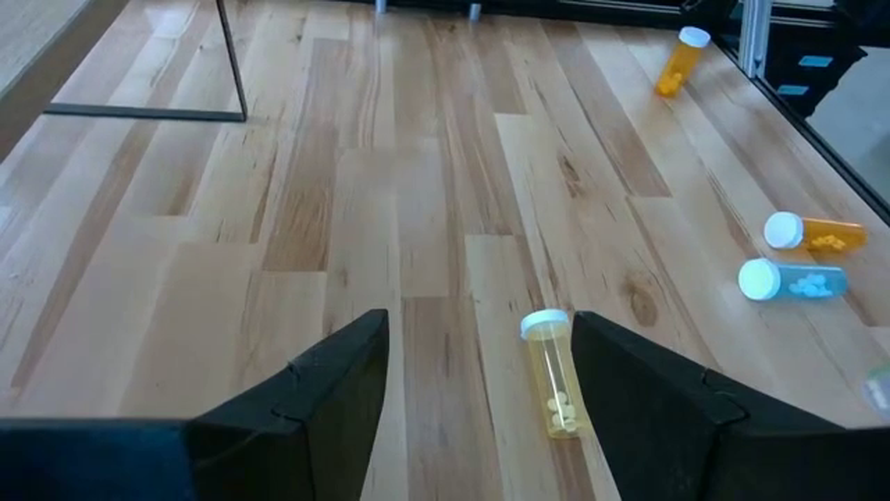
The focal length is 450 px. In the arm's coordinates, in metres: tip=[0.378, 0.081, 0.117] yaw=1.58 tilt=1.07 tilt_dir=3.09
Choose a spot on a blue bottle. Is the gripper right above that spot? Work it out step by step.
Blue bottle: at (771, 280)
Where the gripper would land: (442, 479)
Error right in the picture ≈ 0.208 m
Error up in the picture ≈ 0.118 m
Picture right, in the arm's axes = (cos(yaw), sin(yaw)) = (cos(1.58), sin(1.58)) = (-0.009, 1.000)
Picture up, in the arm's axes = (-sin(yaw), cos(yaw)) = (-1.000, -0.009)
Move = error right × picture right + error up × picture up = 0.208 × (-0.009, 1.000) + 0.118 × (-1.000, -0.009) = (-0.120, 0.207) m
Goal = tip + move = (0.378, 0.081) + (-0.120, 0.207) = (0.258, 0.288) m
Length of the move = √((-0.120)² + 0.207²) = 0.239 m
Lined up (within 0.02 m)? 0.239 ≥ 0.02, so no
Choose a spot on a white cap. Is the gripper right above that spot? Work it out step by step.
White cap: at (783, 228)
Where the gripper would land: (442, 479)
Error right in the picture ≈ 0.245 m
Error up in the picture ≈ 0.169 m
Picture right, in the arm's axes = (cos(yaw), sin(yaw)) = (cos(1.58), sin(1.58)) = (-0.009, 1.000)
Picture up, in the arm's axes = (-sin(yaw), cos(yaw)) = (-1.000, -0.009)
Move = error right × picture right + error up × picture up = 0.245 × (-0.009, 1.000) + 0.169 × (-1.000, -0.009) = (-0.171, 0.243) m
Goal = tip + move = (0.378, 0.081) + (-0.171, 0.243) = (0.207, 0.324) m
Length of the move = √((-0.171)² + 0.243²) = 0.297 m
Lined up (within 0.02 m)? 0.297 ≥ 0.02, so no
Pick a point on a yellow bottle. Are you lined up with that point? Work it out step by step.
Yellow bottle: at (693, 36)
Where the gripper would land: (442, 479)
Error right in the picture ≈ 0.223 m
Error up in the picture ≈ 0.366 m
Picture right, in the arm's axes = (cos(yaw), sin(yaw)) = (cos(1.58), sin(1.58)) = (-0.009, 1.000)
Picture up, in the arm's axes = (-sin(yaw), cos(yaw)) = (-1.000, -0.009)
Move = error right × picture right + error up × picture up = 0.223 × (-0.009, 1.000) + 0.366 × (-1.000, -0.009) = (-0.368, 0.220) m
Goal = tip + move = (0.378, 0.081) + (-0.368, 0.220) = (0.010, 0.301) m
Length of the move = √((-0.368)² + 0.220²) = 0.429 m
Lined up (within 0.02 m)? 0.429 ≥ 0.02, so no
